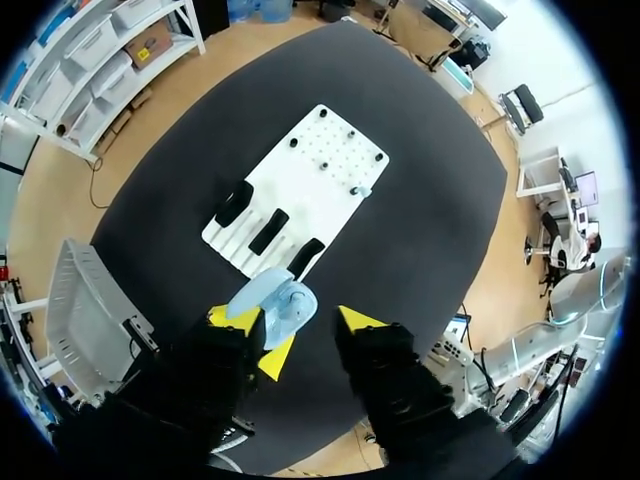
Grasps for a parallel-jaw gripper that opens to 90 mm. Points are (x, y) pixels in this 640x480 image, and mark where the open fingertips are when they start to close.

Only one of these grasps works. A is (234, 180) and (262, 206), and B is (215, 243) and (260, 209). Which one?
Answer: A

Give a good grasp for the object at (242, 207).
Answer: [[223, 194], [249, 218]]

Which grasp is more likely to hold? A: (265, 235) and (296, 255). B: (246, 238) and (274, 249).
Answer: B

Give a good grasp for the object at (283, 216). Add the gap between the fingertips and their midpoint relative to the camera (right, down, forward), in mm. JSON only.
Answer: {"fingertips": [[257, 223], [280, 242]], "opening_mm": 42, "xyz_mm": [-53, 0, 290]}

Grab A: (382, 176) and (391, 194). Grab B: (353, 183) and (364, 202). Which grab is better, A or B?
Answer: B

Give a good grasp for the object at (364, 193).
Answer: [[350, 176], [367, 209]]

